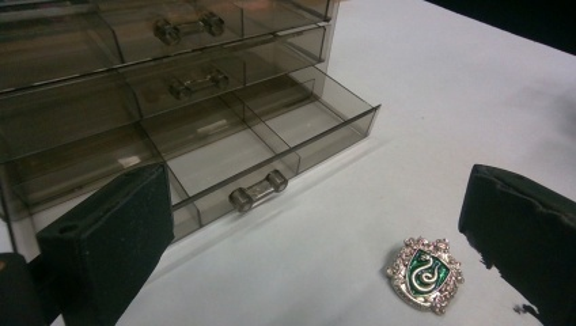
Which is more close to camera, the point at column 72, row 155 or the point at column 443, row 94? point at column 72, row 155
For the point at column 245, row 22 and the point at column 181, row 213, which is farther from the camera? point at column 245, row 22
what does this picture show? a small ornate badge with a silver snake on a green shield lies on a white surface near a set of clear smoky plastic drawers, with dark gripper fingers at the edges.
I'd like the distance from the camera to the small badge seen at column 424, row 272. (Unit: millimetres) Digits only. 153
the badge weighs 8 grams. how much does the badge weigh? 8 grams
Give me the direct distance from the point at column 72, row 155 to the small badge seen at column 424, row 272. (Unit: millimetres) Digits only. 201
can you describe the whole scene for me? a see-through, smoky plastic drawer unit sits on a white surface with its bottom drawer pulled open. to its right is a shiny badge with a green shield and a snake on it. two dark gripper fingers reach in from the left and right sides.
